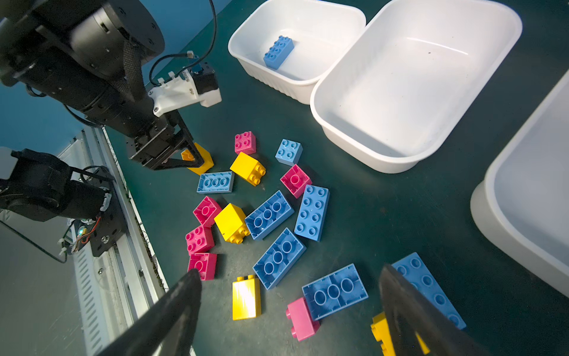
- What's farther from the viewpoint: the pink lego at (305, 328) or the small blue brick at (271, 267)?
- The small blue brick.
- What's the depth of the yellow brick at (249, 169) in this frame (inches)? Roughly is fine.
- 12 inches.
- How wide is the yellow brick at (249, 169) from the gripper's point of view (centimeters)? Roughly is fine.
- 3 centimeters.
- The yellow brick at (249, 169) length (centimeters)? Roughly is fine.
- 5 centimeters.
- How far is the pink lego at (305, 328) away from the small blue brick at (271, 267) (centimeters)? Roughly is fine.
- 7 centimeters.
